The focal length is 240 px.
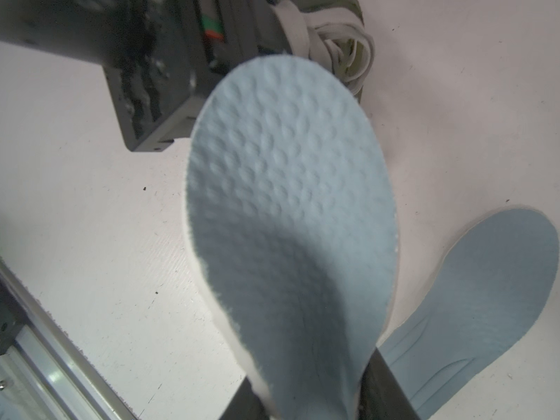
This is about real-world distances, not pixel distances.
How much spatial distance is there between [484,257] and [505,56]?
170 mm

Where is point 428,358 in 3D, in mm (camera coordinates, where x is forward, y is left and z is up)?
(180, -120, -112)

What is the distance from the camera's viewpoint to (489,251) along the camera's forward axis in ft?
0.600

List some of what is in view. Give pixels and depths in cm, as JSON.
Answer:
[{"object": "pale blue insole", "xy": [288, 189], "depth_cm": 6.3}]

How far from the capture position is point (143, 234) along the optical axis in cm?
27.0

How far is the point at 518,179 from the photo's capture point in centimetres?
18.8

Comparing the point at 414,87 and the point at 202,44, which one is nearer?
the point at 202,44

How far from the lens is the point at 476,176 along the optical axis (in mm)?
196

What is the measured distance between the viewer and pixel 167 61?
8.0cm

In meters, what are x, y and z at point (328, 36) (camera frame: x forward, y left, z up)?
(0.135, -0.028, 0.092)

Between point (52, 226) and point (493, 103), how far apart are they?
486mm

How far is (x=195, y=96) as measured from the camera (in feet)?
0.246

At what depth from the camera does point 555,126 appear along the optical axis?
186 millimetres

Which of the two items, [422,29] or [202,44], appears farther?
[422,29]

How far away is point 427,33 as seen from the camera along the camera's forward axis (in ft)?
0.718

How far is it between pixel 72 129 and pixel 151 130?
1.013 ft

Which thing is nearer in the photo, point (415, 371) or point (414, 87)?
point (415, 371)

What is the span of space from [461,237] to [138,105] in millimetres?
237
